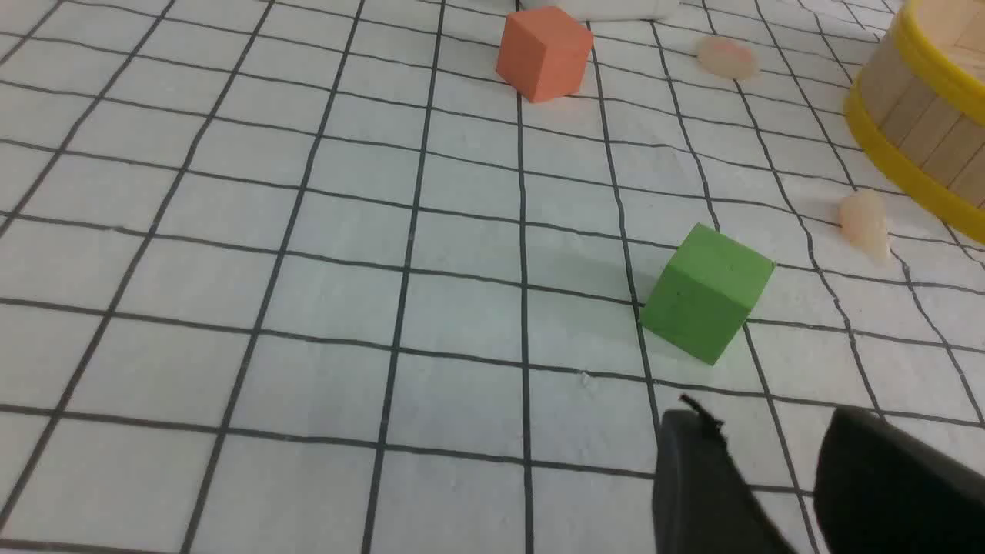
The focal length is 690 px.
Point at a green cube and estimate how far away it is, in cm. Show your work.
Position in the image: (707, 292)
Edges: (676, 345), (734, 241)
Size in pixels = √((734 − 676)² + (345 − 241)²) = 119 px
Actual size ≈ 4.7 cm
Distance from the camera = focal length × actual size / size in pixels = 690 × 4.7 / 119 = 27.3 cm
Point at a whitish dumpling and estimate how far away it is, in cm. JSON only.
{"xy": [863, 221], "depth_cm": 36.5}
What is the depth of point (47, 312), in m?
0.230
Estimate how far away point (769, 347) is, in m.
0.287
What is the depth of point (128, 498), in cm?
19.4
